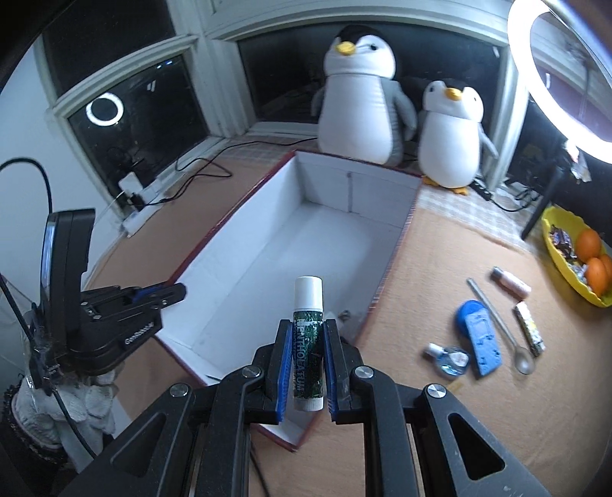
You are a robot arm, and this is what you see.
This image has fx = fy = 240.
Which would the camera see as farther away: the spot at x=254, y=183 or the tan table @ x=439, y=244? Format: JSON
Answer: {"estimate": "spot at x=254, y=183"}
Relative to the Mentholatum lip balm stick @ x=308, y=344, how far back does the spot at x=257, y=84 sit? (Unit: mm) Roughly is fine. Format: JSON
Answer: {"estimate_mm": 423}
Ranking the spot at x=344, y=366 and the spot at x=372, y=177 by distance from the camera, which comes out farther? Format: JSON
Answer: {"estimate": "spot at x=372, y=177"}
